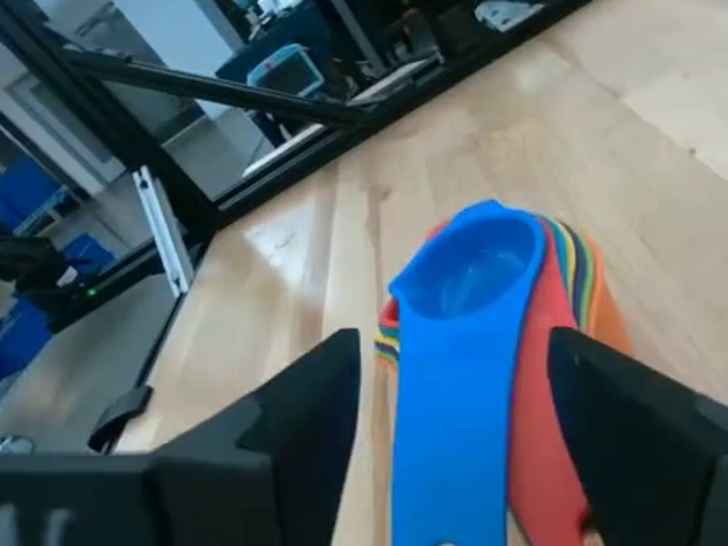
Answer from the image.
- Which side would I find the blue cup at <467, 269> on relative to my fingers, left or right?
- Right.
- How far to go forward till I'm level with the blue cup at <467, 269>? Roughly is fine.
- ~3 in.
